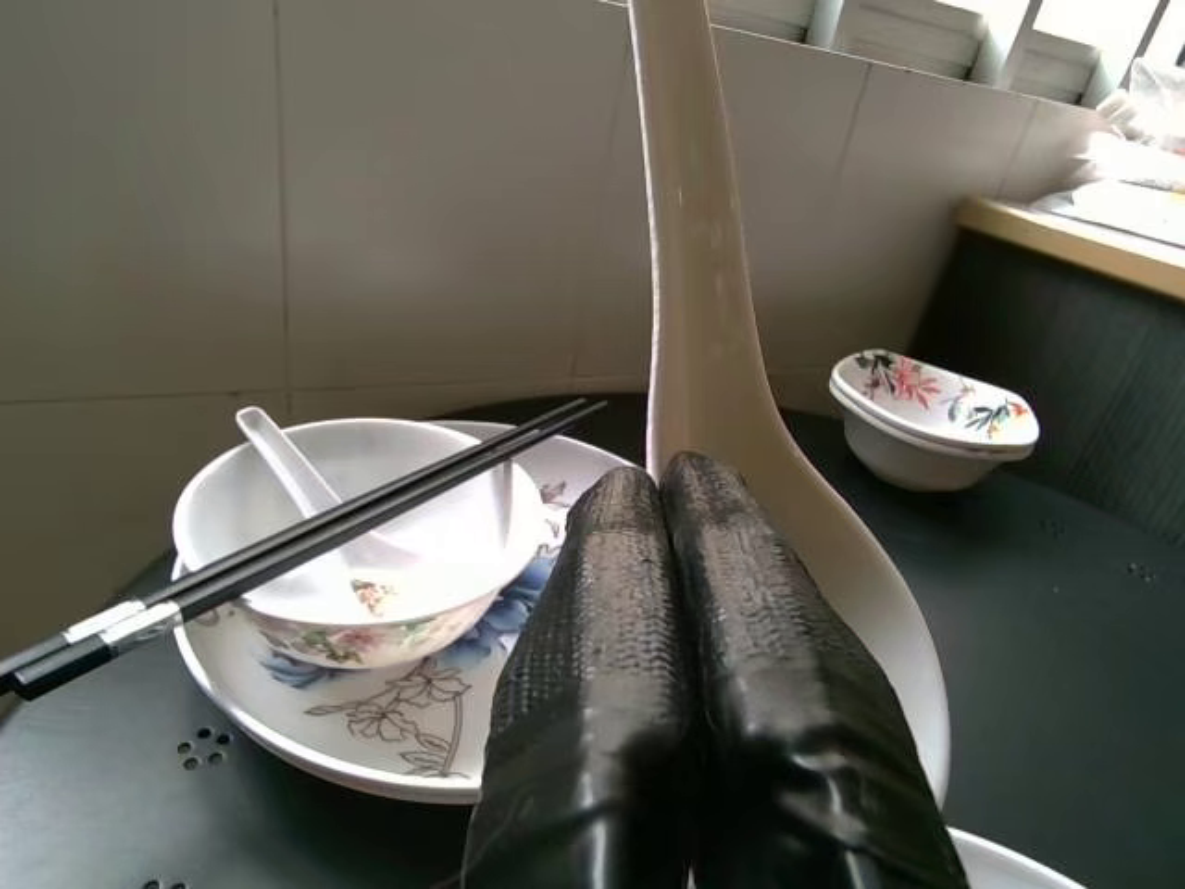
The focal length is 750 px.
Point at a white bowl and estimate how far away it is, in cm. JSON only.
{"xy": [928, 406], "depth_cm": 52.5}
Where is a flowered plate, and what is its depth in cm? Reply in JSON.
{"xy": [397, 732], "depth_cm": 25.4}
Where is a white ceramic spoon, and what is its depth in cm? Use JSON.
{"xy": [713, 408], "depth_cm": 12.2}
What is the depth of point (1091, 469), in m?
0.559
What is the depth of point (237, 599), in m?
0.228
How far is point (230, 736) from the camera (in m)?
0.250
